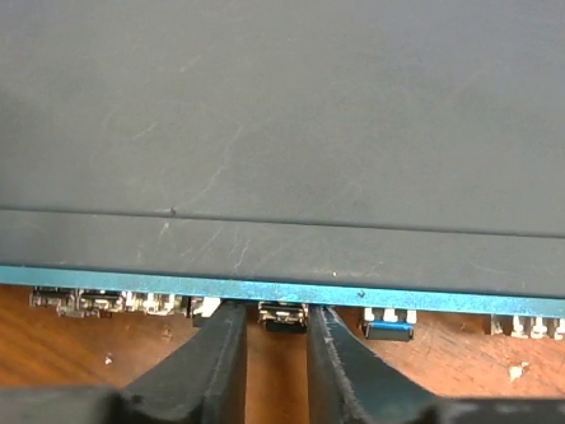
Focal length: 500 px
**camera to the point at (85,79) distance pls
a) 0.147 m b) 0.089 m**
a) 0.147 m

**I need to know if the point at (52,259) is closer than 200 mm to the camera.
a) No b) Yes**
b) Yes

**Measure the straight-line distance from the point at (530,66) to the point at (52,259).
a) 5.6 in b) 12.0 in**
a) 5.6 in

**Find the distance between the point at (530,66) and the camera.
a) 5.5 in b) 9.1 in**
a) 5.5 in

